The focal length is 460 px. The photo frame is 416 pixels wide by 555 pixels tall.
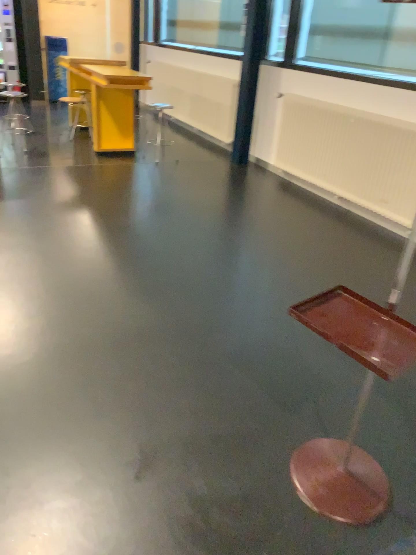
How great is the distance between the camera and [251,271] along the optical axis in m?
2.98

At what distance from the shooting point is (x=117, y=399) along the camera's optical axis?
6.13ft

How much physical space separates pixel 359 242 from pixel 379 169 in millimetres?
682

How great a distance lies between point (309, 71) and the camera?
174 inches

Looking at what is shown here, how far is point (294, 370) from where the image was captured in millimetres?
2123

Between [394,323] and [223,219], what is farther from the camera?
[223,219]

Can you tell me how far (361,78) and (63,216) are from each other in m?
2.78

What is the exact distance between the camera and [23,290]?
8.39 ft

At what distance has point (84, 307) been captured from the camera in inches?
96.6

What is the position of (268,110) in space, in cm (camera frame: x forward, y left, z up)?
(499, -67, 174)

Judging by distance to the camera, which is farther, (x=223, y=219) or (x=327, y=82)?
(x=327, y=82)

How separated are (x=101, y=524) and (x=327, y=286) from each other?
1.95m

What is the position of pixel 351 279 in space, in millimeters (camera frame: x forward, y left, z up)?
(2973, -929, -53)

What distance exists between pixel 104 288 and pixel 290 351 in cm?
112

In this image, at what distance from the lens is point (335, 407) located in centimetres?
193

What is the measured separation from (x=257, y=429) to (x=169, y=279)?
1.24 metres

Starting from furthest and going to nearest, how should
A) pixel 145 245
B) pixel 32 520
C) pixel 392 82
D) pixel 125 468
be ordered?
pixel 392 82, pixel 145 245, pixel 125 468, pixel 32 520

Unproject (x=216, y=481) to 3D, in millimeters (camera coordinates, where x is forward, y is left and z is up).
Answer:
(1561, -32, -711)

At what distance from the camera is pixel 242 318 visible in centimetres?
247

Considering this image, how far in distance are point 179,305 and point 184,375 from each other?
1.91ft

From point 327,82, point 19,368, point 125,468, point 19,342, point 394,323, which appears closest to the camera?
point 394,323

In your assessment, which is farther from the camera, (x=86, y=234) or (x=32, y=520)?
(x=86, y=234)

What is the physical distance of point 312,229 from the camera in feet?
12.3
